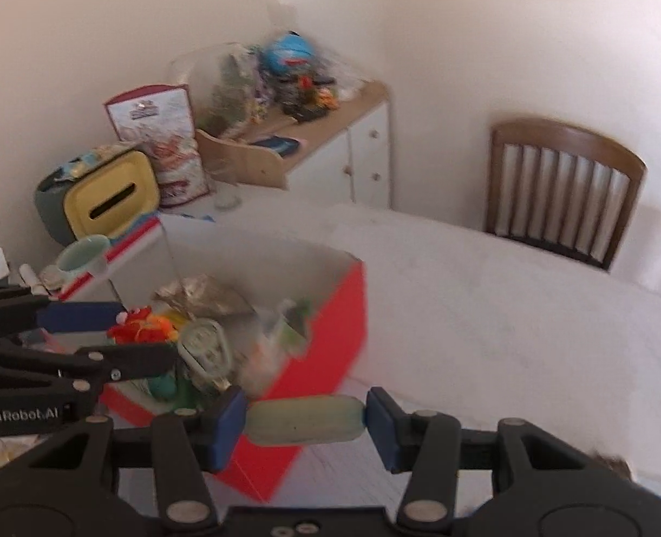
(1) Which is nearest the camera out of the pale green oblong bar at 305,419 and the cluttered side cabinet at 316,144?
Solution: pale green oblong bar
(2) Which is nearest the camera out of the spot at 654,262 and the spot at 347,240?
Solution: spot at 347,240
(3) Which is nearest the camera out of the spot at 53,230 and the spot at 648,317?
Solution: spot at 648,317
